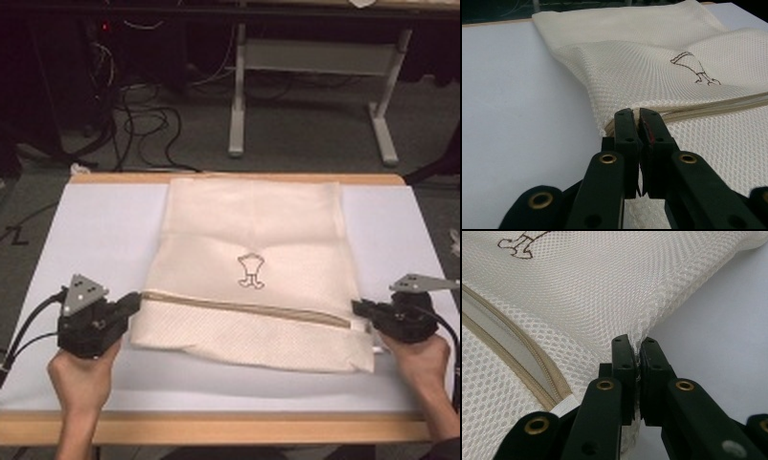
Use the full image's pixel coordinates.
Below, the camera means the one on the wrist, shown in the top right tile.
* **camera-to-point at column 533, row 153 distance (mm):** 219
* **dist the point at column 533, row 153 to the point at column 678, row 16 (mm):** 432
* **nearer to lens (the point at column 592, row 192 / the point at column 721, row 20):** point at column 592, row 192
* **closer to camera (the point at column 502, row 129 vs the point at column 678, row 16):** point at column 502, row 129
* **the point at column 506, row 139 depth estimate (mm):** 225
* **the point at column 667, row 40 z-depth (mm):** 402
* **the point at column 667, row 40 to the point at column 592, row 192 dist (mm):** 398
